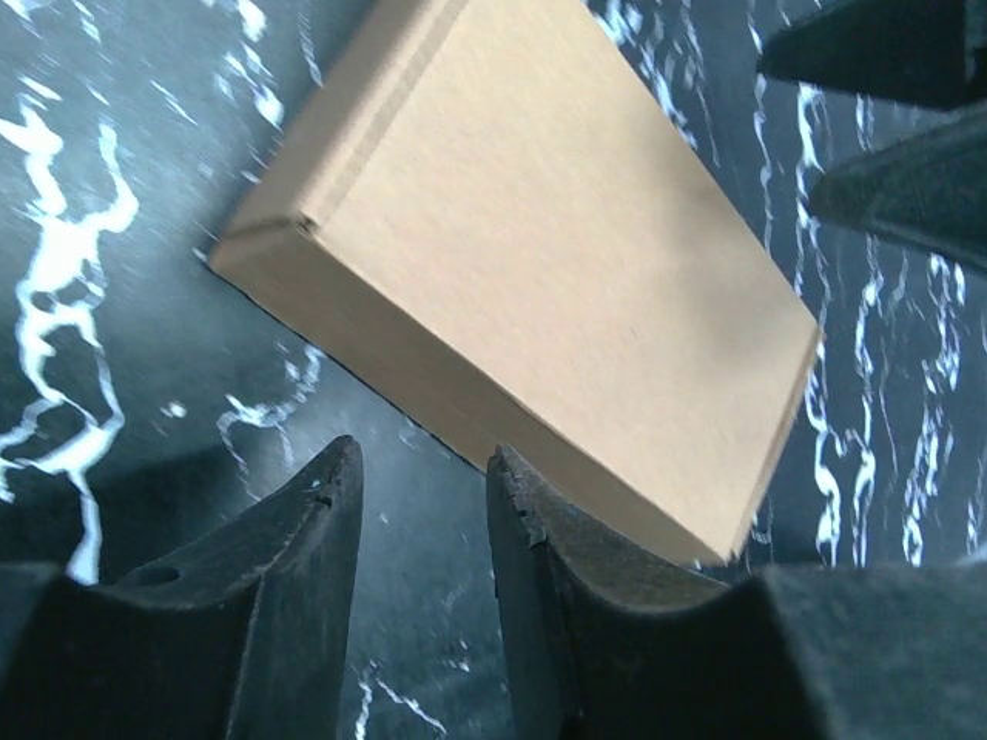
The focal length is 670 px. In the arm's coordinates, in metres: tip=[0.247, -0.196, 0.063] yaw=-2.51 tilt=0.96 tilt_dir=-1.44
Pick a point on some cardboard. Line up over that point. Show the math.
Cardboard: pixel (491, 238)
Going straight down, the gripper lands at: (325, 427)
Gap right in the picture ≈ 0.016 m
Gap up in the picture ≈ 0.049 m
Picture right, in the arm's axes = (cos(yaw), sin(yaw)) = (cos(-2.51), sin(-2.51)) = (-0.807, -0.590)
Picture up, in the arm's axes = (-sin(yaw), cos(yaw)) = (0.590, -0.807)
Move = gap right × picture right + gap up × picture up = 0.016 × (-0.807, -0.590) + 0.049 × (0.590, -0.807) = (0.016, -0.049) m
Goal = tip + move = (0.247, -0.196) + (0.016, -0.049) = (0.263, -0.245) m
Distance to move = √(0.016² + (-0.049)²) = 0.052 m
Lined up to begin with (within 0.02 m)? 0.052 ≥ 0.02, so no
